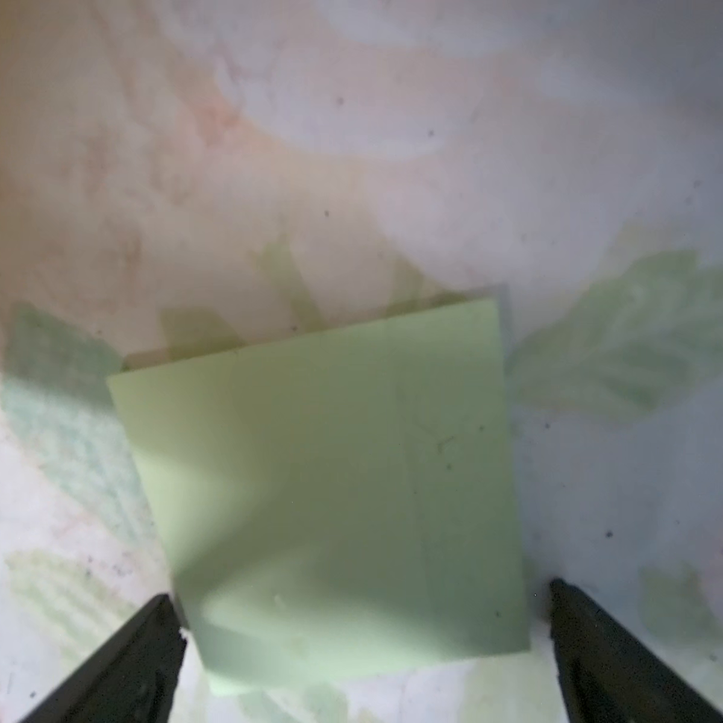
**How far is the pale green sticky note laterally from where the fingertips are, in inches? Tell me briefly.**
Should be 0.2 in left.

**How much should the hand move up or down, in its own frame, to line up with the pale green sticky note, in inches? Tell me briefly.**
About 1.1 in up.

